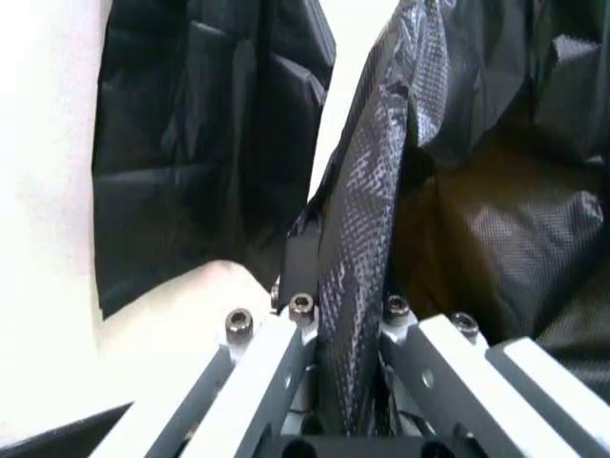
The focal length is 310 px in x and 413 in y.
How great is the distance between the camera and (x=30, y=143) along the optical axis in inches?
11.47

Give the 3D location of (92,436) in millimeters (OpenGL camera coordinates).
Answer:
(-284, -207, -411)

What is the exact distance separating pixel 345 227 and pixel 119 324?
0.41 m

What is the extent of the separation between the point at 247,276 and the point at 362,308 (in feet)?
1.46

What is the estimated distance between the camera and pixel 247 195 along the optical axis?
1.422 feet

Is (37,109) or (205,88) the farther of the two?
(205,88)

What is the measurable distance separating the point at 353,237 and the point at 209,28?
0.33m

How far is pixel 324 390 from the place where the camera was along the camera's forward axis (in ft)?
0.30

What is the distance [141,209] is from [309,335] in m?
0.29

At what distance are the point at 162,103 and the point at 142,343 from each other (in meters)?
0.26

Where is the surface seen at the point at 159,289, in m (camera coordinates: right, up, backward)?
(-0.199, -0.060, -0.424)

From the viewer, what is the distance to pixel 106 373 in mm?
408

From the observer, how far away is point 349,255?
0.09m

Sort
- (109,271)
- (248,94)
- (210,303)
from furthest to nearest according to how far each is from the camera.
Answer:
(210,303) → (248,94) → (109,271)

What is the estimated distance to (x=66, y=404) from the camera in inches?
15.16

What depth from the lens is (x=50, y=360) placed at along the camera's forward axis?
14.15 inches

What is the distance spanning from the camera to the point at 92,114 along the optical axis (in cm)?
31.8

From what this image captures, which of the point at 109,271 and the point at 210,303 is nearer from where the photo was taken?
the point at 109,271

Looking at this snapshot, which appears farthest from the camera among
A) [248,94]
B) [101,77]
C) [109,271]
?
[248,94]

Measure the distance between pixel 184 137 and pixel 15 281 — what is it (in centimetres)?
20.4

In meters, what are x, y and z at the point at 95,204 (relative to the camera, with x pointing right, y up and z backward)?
(-0.194, 0.019, -0.285)

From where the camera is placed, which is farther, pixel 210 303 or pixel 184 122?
pixel 210 303

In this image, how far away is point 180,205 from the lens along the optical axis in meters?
0.37
